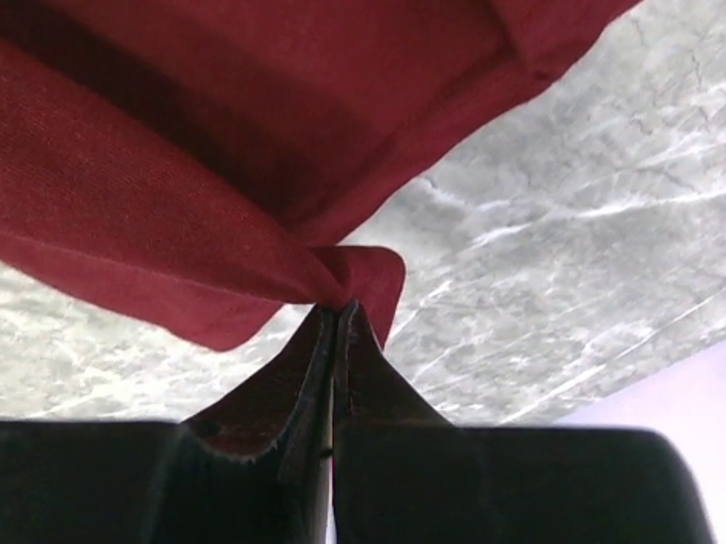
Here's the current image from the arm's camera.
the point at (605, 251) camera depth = 237 mm
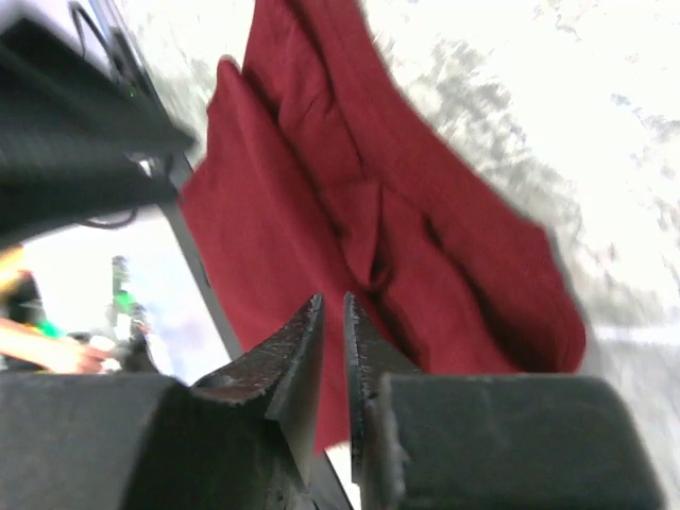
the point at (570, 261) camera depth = 166 mm
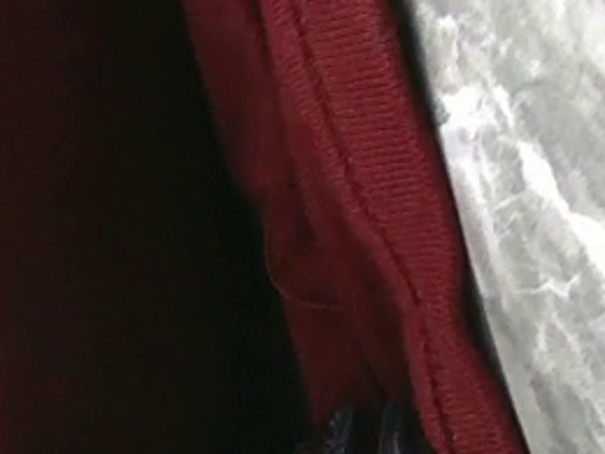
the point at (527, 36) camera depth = 76 mm
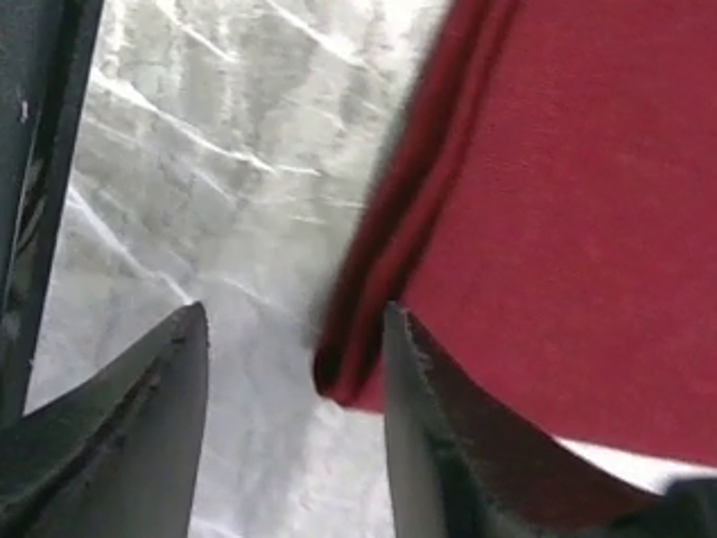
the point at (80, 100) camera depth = 139 mm
